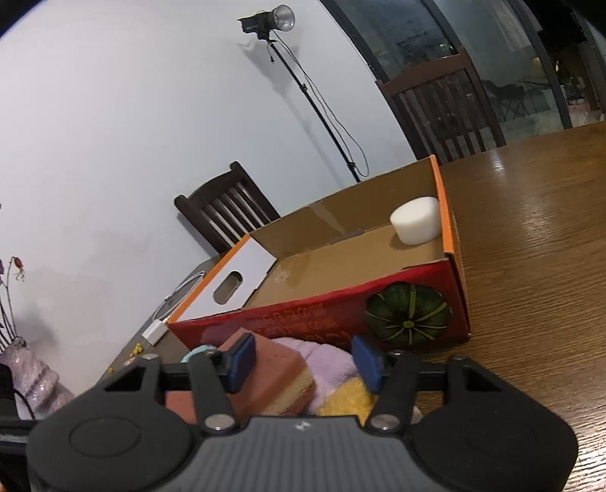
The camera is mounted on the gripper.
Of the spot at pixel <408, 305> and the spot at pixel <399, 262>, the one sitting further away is the spot at pixel <399, 262>.
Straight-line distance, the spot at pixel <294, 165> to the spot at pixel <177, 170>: 79 cm.
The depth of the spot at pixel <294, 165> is 156 cm.
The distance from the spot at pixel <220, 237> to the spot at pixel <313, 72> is 131 cm.
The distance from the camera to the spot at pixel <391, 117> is 151 cm.
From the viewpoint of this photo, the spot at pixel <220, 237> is 94 cm away.
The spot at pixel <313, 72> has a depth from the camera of 145 cm.
